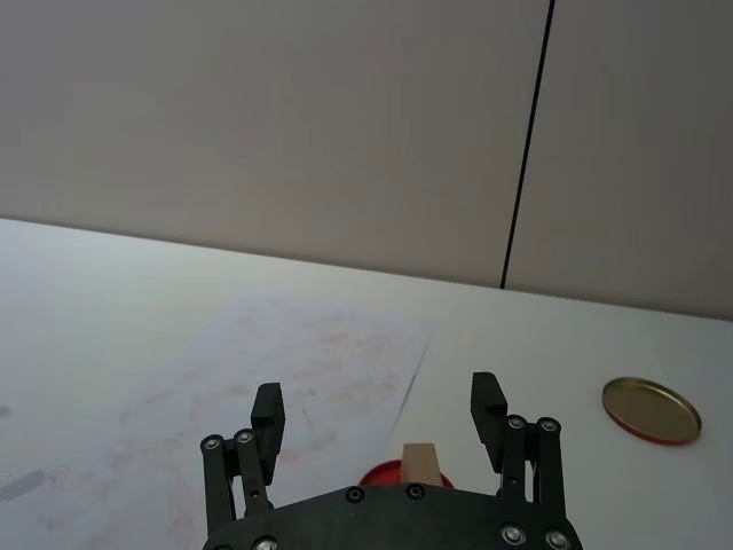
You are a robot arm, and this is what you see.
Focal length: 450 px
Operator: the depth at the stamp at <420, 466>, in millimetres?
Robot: 252 millimetres from the camera.
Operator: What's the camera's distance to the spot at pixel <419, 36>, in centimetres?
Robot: Approximately 40.8 centimetres.
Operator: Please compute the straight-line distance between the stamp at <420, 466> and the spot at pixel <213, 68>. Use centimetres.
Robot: It comes to 43.3 centimetres.
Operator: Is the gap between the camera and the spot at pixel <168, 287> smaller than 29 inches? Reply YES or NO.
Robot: YES
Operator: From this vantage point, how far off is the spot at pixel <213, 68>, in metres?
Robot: Looks like 0.468 metres.
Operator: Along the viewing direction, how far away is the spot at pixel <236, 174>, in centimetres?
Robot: The depth is 52.3 centimetres.
